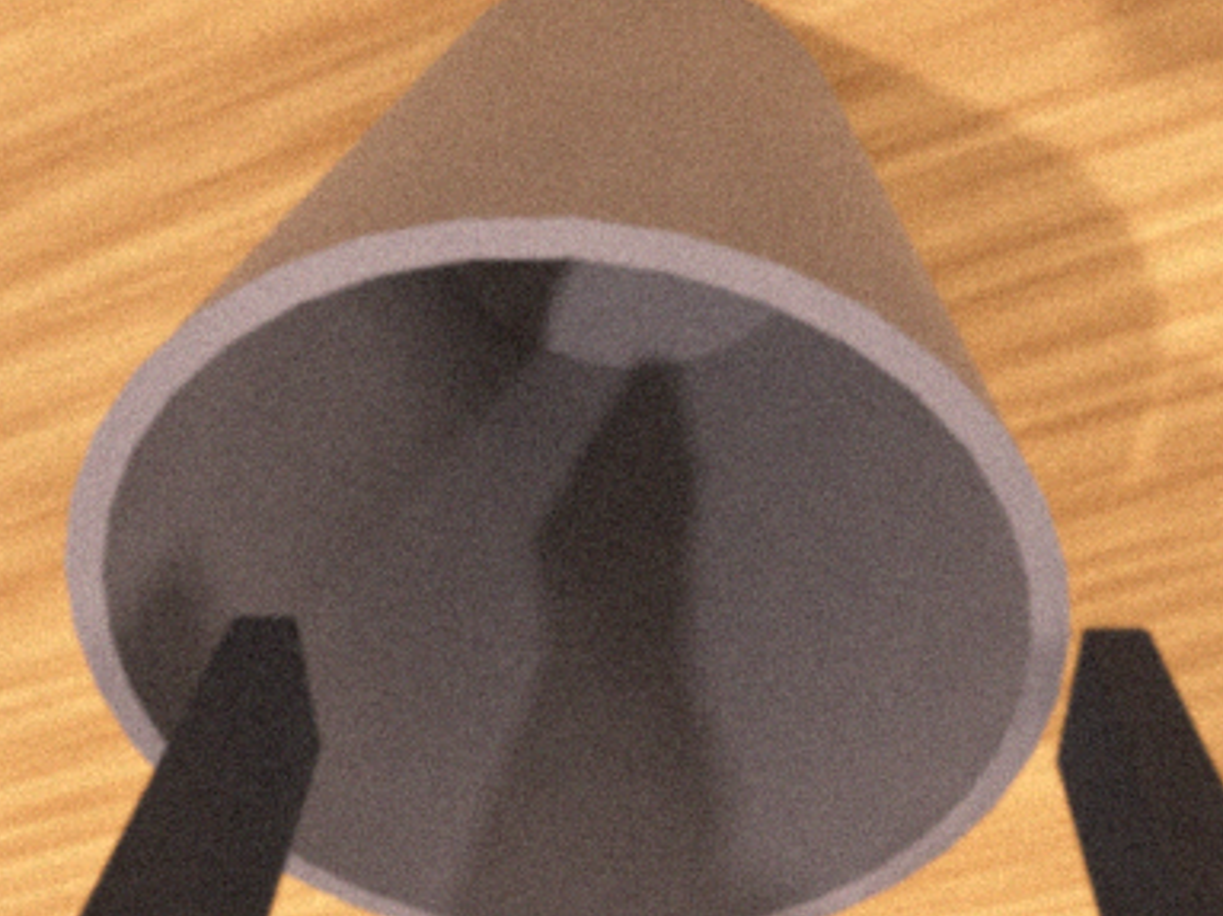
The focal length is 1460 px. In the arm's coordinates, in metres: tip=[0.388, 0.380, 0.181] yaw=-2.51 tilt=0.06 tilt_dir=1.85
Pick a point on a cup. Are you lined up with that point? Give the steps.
Cup: pixel (592, 496)
Going straight down, the gripper lands at: (707, 216)
Offset right in the picture ≈ -0.014 m
Offset up in the picture ≈ -0.027 m
Picture right, in the arm's axes = (cos(yaw), sin(yaw)) = (cos(-2.51), sin(-2.51)) = (-0.807, -0.590)
Picture up, in the arm's axes = (-sin(yaw), cos(yaw)) = (0.590, -0.807)
Move = offset right × picture right + offset up × picture up = -0.014 × (-0.807, -0.590) + (-0.027) × (0.590, -0.807) = (-0.005, 0.030) m
Goal = tip + move = (0.388, 0.380) + (-0.005, 0.030) = (0.383, 0.410) m
Distance to move = √((-0.005)² + 0.030²) = 0.030 m
Lined up (within 0.02 m)? 0.030 ≥ 0.02, so no
